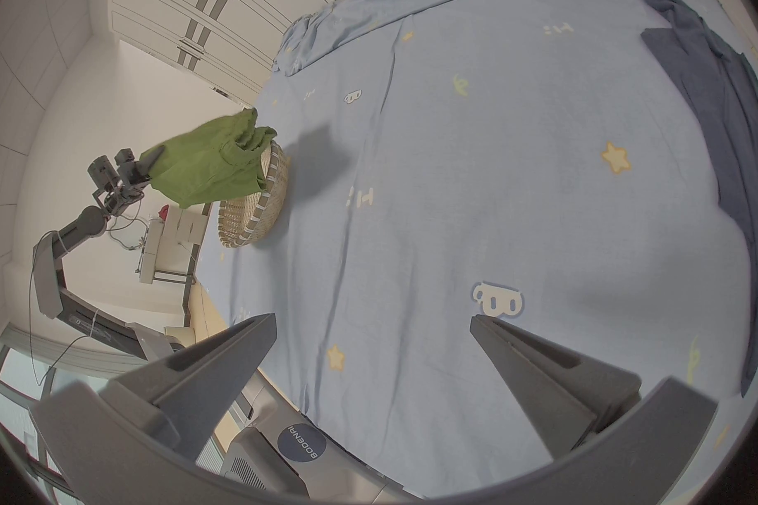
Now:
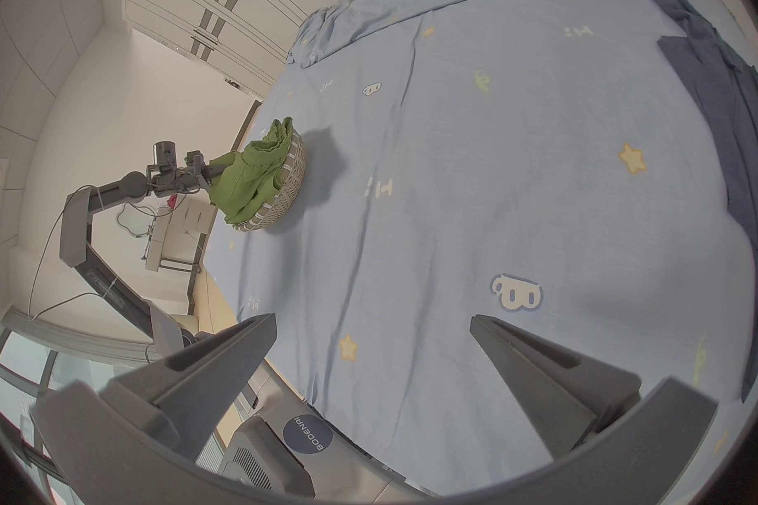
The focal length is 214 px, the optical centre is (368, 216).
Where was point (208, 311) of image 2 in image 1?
[203, 323]
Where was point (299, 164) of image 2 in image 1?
[281, 175]
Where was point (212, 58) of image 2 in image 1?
[199, 67]
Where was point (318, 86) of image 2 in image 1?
[301, 95]
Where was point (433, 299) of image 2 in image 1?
[415, 308]
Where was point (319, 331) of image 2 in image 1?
[308, 341]
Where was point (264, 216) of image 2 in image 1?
[252, 230]
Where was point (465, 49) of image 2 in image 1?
[444, 53]
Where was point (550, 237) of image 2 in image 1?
[530, 242]
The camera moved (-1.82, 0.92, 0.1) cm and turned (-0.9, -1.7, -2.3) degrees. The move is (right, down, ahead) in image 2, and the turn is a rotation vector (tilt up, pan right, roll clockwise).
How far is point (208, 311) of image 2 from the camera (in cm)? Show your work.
In image 1: (203, 323)
Lens distortion: too large to triangulate
Estimated depth ≈ 187.6 cm
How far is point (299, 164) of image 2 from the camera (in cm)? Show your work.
In image 1: (281, 175)
Lens distortion: small
Without the rotation = (281, 175) rotated by (0.9, 1.7, 2.3) degrees = (290, 169)
Shift in x = 290 - 299 = -9 px, too small to triangulate
Estimated depth ≈ 43.4 cm
